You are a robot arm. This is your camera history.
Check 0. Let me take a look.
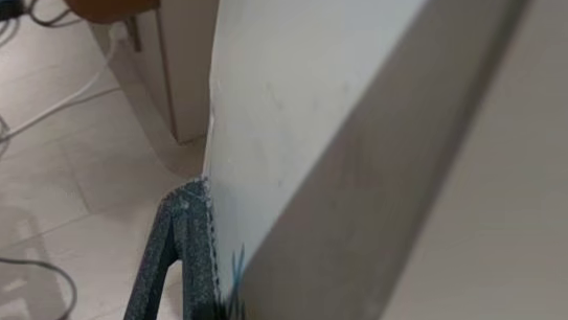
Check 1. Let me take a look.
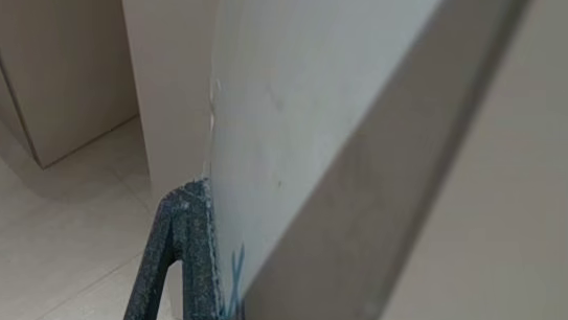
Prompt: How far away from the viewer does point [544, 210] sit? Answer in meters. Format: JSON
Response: {"result_m": 0.603}

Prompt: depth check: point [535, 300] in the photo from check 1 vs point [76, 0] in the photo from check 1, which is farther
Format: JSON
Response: {"result": "point [76, 0] in the photo from check 1"}

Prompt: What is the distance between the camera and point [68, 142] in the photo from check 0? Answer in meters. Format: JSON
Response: {"result_m": 1.282}

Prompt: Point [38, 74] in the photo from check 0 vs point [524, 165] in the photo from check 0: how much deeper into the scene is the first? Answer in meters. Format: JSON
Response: {"result_m": 0.822}

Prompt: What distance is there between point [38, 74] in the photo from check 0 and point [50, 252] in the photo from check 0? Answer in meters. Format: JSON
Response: {"result_m": 0.449}

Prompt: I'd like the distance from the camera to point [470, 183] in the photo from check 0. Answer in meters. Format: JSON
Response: {"result_m": 0.623}

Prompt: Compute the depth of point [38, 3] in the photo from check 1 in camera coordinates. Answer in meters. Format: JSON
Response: {"result_m": 1.042}

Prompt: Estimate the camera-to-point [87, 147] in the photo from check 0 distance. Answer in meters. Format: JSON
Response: {"result_m": 1.274}

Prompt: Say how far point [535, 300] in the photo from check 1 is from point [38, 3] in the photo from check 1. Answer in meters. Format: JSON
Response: {"result_m": 0.805}

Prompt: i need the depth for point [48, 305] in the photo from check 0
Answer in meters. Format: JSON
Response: {"result_m": 1.064}

